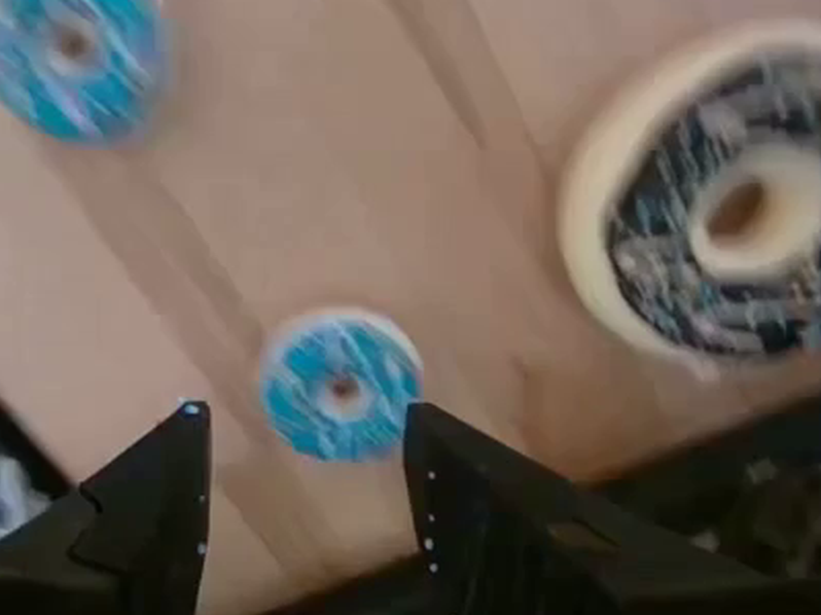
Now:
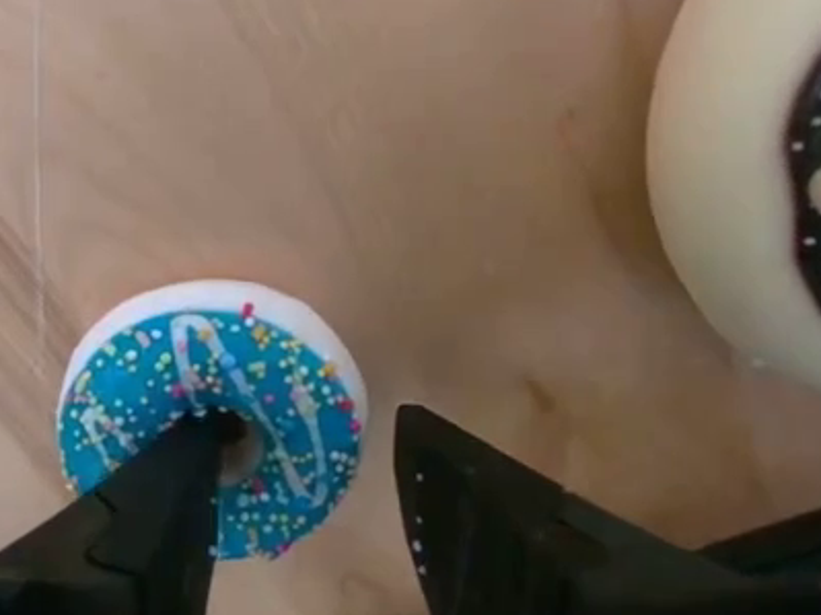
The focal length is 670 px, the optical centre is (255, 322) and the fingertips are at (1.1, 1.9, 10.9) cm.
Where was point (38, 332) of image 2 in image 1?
[236, 330]
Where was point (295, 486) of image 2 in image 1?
[391, 417]
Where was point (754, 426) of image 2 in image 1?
[647, 383]
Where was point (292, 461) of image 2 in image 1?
[389, 403]
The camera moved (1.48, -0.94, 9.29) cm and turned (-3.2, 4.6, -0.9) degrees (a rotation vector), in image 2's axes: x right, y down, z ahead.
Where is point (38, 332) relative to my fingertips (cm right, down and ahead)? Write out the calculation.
In image 1: (236, 330)
Lens distortion: small
Corrected for the turn = (236, 330) rotated by (3.2, -4.6, 0.9) degrees = (182, 292)
Parallax in x = 182 − 38 = 144 px
Pixels from centre = 182 − 255 = -73 px
Depth = (focal length × move right − pixels from centre × move ahead) ÷ parallax = (670 × 1.48 − (-73) × 9.29) ÷ 144 = (991.6 − (-678.17)) ÷ 144 = 1669.77 ÷ 144 = 11.6 cm
Right of the camera = (x − centre x) × depth ÷ focal length = (38 − 255) × 11.6 ÷ 670 = -3.8 cm
Down from the camera = (y − centre y) × depth ÷ focal length = (332 − 322) × 11.6 ÷ 670 = 0.2 cm
Offset = (right, down, depth) − fingertips = (-3.8, 0.2, 11.6) − (1.1, 1.9, 10.9) = (-4.9, -1.7, 0.7) cm
Between the fingers? maybe
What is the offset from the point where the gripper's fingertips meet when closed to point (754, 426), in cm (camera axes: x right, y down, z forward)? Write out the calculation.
In image 1: (647, 383)
Lens distortion: small
Corrected for the turn = (647, 383) rotated by (3.2, -4.6, 0.9) degrees = (576, 349)
Parallax in x = 576 − 754 = -178 px
Pixels from centre = 576 − 255 = 321 px
Depth = (focal length × move right − pixels from centre × move ahead) ÷ parallax = (670 × 1.48 − 321 × 9.29) ÷ (-178) = (991.6 − 2982.09) ÷ (-178) = -1990.49 ÷ (-178) = 11.2 cm
Right of the camera ≈ 8.5 cm
Down from the camera ≈ 1.8 cm
Offset = (right, down, depth) − fingertips = (8.5, 1.8, 11.2) − (1.1, 1.9, 10.9) = (7.4, -0.1, 0.3) cm
Between the fingers? no
